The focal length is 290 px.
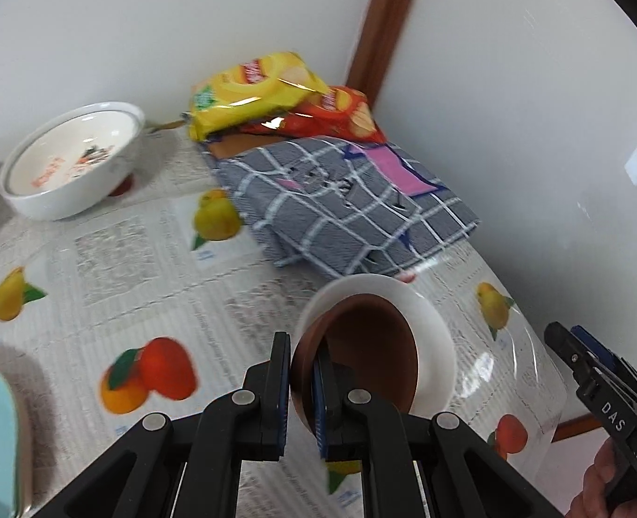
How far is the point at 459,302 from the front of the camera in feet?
0.989

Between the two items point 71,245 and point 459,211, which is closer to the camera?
point 71,245

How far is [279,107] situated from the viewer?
1.068 ft

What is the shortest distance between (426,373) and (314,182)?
213 mm

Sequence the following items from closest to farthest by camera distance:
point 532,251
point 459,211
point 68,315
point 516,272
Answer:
point 68,315, point 459,211, point 532,251, point 516,272

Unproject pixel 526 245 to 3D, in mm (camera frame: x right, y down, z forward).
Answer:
(354, -26, 395)

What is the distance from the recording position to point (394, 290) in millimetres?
216

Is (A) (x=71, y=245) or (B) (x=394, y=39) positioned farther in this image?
(B) (x=394, y=39)

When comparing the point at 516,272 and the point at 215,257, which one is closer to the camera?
the point at 215,257

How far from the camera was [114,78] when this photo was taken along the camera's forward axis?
0.268 m

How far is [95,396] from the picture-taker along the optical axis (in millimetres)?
150

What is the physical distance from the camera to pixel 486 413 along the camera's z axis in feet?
0.742

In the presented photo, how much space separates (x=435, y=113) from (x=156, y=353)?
1.805 ft

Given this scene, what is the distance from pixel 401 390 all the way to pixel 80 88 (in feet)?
1.582

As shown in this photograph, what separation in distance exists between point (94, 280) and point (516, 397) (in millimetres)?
455

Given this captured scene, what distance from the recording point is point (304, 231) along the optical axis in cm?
22.7

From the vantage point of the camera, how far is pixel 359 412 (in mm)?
68

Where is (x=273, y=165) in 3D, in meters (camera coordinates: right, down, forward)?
(-0.046, -0.098, 0.287)

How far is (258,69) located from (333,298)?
0.314 meters

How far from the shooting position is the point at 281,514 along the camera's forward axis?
0.142m

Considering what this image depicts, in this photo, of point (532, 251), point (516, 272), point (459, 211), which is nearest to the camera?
point (459, 211)

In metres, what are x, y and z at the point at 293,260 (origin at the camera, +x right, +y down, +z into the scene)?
(-0.022, 0.001, 0.252)

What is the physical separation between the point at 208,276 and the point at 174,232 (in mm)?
63
